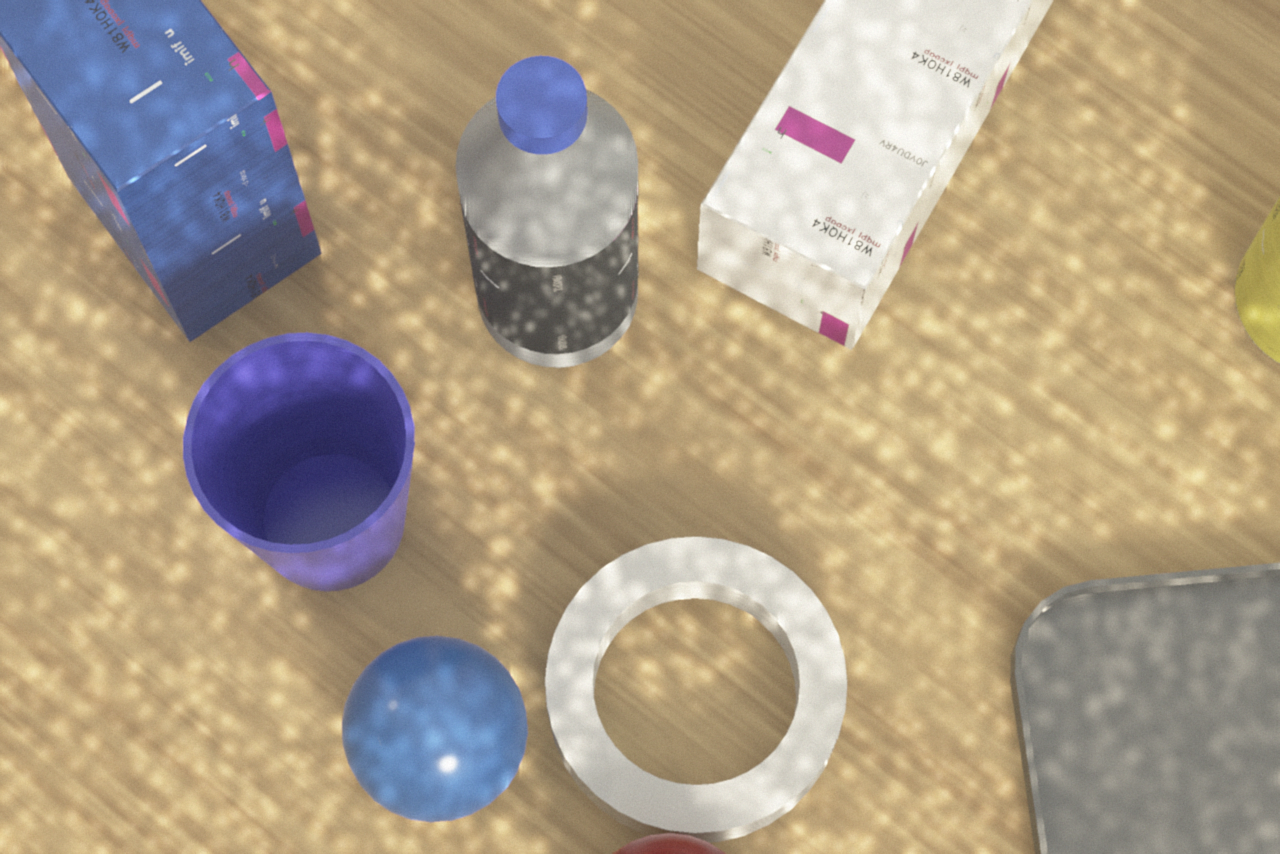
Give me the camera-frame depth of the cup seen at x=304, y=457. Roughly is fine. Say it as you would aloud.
nine hundred sixty-six millimetres
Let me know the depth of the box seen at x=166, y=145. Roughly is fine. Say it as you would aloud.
eight hundred fifty-four millimetres
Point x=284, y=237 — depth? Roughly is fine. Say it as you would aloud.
nine hundred sixty-four millimetres
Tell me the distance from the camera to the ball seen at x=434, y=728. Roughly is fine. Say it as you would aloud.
eight hundred seventy-two millimetres
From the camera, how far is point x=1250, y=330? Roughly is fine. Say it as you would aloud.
nine hundred eighty millimetres
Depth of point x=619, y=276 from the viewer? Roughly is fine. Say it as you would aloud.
nine hundred twenty-six millimetres
